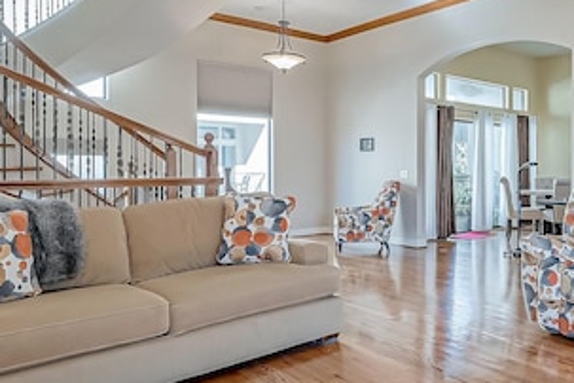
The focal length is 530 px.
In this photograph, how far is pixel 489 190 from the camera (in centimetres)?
910

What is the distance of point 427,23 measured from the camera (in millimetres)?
6851

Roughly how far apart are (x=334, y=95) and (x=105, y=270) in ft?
20.0

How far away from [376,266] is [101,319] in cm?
389

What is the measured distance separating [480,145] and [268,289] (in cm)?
691

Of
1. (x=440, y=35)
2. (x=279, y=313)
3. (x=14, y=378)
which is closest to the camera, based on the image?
(x=14, y=378)

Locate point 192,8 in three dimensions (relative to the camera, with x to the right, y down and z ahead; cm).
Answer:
(-101, -208, 633)

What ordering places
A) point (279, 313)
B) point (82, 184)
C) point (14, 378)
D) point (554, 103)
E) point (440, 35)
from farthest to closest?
point (554, 103) > point (440, 35) > point (82, 184) > point (279, 313) > point (14, 378)

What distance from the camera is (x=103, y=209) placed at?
137 inches

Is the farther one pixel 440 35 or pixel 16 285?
pixel 440 35

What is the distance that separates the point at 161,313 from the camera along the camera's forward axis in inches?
112

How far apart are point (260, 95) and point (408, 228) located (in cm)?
309

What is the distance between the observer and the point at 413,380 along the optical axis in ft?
9.25

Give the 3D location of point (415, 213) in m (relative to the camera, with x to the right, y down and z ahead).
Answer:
(1.83, 0.31, 7.25)

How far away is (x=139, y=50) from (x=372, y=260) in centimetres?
377

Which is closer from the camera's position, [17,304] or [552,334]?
[17,304]

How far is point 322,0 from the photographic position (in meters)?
6.89

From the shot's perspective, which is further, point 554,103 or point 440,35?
point 554,103

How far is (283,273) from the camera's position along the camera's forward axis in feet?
10.9

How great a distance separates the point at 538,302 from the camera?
10.7 ft

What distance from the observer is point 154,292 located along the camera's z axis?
3015 mm

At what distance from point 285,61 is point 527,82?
5.32m

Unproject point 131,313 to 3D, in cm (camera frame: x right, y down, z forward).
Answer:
(-71, 58, 276)
